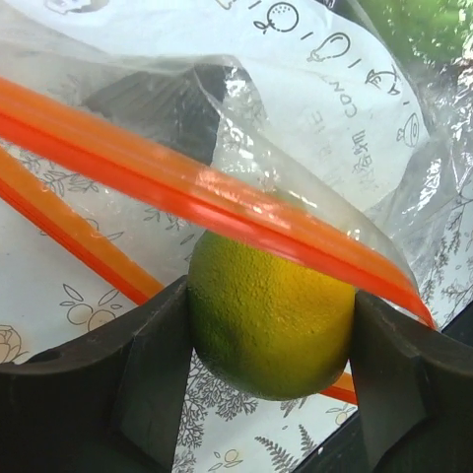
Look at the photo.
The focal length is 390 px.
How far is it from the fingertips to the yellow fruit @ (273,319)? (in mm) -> Right now, the yellow fruit @ (273,319) is 37 millimeters from the gripper tips.
